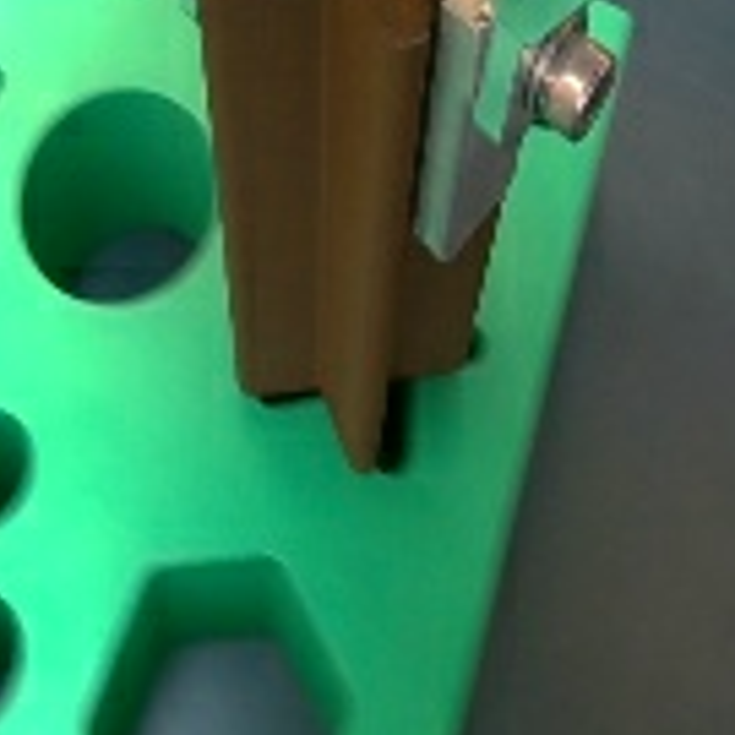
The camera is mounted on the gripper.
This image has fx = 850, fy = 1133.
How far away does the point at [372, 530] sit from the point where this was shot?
It's 0.189 m away.

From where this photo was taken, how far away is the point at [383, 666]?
It's roughly 0.179 m from the lens.

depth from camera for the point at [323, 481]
Roughly 0.191 m from the viewpoint.

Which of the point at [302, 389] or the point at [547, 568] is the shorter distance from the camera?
The nearer one is the point at [302, 389].

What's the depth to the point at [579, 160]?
0.232 m.

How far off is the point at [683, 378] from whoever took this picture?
Approximately 0.269 m.

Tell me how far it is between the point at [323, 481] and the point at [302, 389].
Looks like 0.017 m.

